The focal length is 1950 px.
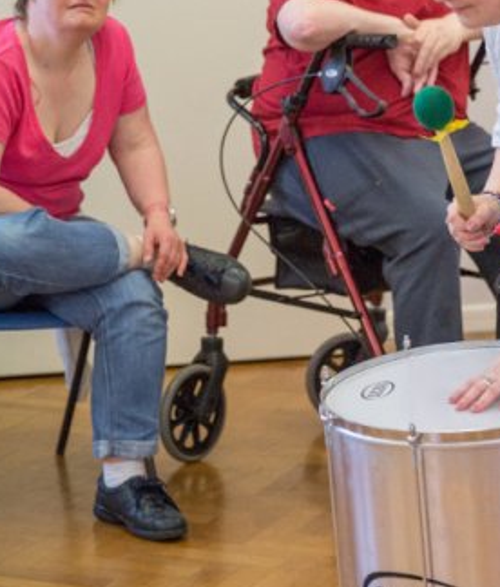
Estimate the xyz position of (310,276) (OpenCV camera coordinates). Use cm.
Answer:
(13, -4, 411)

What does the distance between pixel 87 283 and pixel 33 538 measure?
1.60ft

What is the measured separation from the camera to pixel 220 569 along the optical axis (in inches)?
137

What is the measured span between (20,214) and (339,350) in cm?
104

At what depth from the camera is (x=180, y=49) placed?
15.6 ft

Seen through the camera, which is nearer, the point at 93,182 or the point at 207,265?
the point at 207,265

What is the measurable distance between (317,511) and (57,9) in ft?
3.57

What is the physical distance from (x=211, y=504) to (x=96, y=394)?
0.34 meters

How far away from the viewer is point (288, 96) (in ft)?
12.9

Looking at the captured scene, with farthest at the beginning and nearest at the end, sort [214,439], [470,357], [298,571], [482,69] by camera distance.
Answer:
[482,69]
[214,439]
[298,571]
[470,357]

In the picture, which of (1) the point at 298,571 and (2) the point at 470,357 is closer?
(2) the point at 470,357

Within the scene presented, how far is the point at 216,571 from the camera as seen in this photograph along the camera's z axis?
11.4ft

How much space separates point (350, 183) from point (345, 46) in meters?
0.28

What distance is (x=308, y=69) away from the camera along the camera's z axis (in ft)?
12.6

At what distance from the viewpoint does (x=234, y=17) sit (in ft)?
15.6

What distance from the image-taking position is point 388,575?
248cm

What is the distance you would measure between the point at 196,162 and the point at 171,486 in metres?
1.08

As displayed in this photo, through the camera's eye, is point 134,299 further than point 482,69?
No

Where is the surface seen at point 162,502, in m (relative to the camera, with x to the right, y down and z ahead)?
(-0.17, 0.40, 3.69)

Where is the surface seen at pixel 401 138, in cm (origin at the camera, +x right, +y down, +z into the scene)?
(31, -31, 395)

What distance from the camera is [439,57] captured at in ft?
12.6

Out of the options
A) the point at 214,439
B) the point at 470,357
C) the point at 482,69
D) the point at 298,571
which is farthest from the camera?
the point at 482,69

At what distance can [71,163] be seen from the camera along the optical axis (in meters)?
3.81
